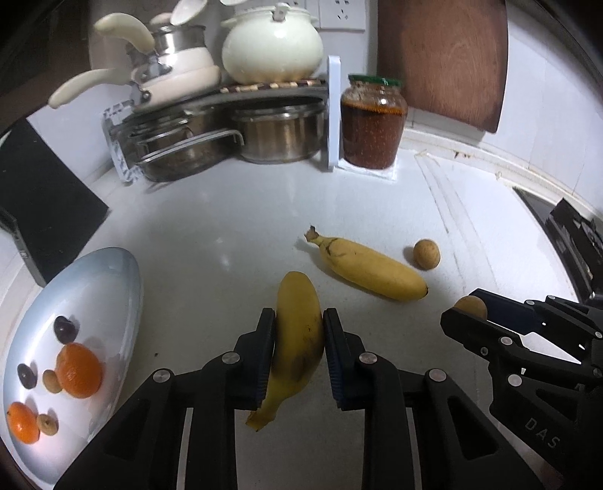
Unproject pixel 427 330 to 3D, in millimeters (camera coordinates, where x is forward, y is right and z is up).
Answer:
(153, 99, -57)

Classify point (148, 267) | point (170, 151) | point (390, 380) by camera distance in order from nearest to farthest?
point (390, 380)
point (148, 267)
point (170, 151)

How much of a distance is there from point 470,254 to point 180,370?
0.295m

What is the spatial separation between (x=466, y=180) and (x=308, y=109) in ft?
0.999

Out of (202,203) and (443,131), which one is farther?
(443,131)

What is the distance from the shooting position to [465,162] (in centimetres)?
37.7

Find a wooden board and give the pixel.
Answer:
(452, 60)

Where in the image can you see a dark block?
(42,204)

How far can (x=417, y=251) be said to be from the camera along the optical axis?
0.189m

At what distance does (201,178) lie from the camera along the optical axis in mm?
336

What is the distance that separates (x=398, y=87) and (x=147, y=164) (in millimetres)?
412

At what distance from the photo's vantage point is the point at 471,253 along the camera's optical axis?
0.205 metres

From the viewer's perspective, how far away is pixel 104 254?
0.623 feet

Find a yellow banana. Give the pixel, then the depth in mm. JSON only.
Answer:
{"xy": [298, 339], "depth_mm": 100}

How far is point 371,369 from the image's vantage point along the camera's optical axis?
70 mm

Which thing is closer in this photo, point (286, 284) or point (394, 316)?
point (286, 284)

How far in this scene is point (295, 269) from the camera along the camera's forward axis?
0.659 feet

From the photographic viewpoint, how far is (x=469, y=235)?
22.6 centimetres

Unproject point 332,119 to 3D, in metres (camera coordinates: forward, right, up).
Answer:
(0.253, 0.042, 0.171)

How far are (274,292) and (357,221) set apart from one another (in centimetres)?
12.2

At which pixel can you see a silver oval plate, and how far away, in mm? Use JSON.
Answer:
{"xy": [113, 275], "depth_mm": 186}
